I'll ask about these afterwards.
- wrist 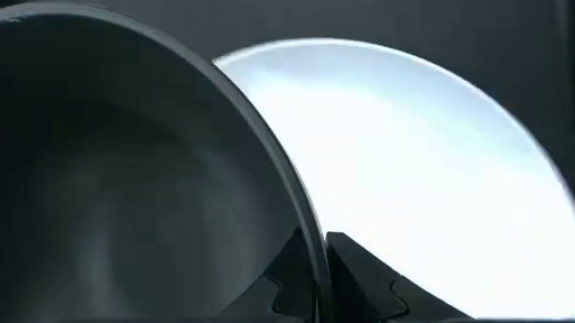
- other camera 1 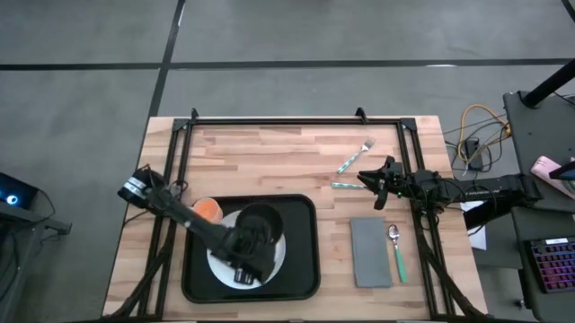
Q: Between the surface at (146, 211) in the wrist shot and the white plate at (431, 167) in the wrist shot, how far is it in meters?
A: 0.172 m.
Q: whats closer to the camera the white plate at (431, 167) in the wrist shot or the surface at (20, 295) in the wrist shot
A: The surface at (20, 295) in the wrist shot.
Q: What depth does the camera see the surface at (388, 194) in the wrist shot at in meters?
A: 0.237 m.
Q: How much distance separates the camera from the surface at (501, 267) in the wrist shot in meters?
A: 0.215 m.
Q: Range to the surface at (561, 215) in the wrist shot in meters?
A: 0.206 m.
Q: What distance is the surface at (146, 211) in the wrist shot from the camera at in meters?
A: 0.139 m.
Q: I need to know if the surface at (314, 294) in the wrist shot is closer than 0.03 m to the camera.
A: No.
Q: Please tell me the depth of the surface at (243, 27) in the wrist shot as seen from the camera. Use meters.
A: 0.256 m.
